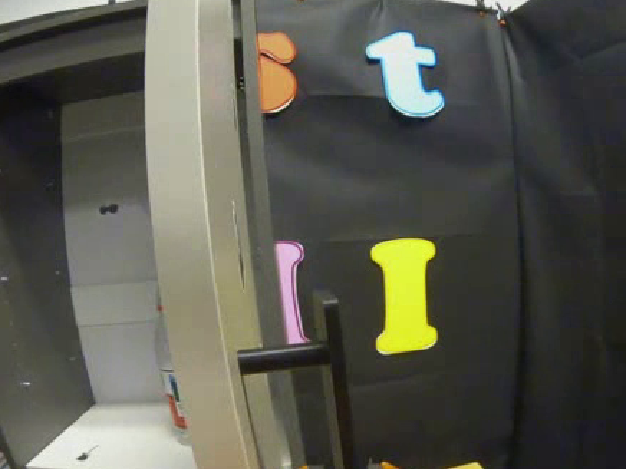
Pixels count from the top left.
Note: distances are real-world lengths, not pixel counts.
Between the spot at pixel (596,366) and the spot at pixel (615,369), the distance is 6.5 cm.
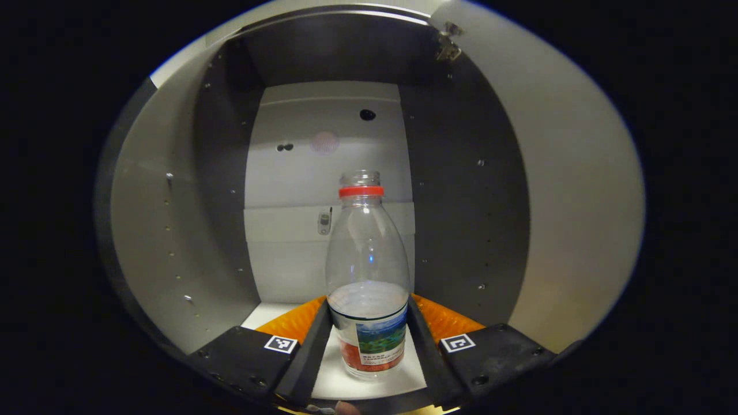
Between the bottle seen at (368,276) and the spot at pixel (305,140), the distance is 32.7 cm.
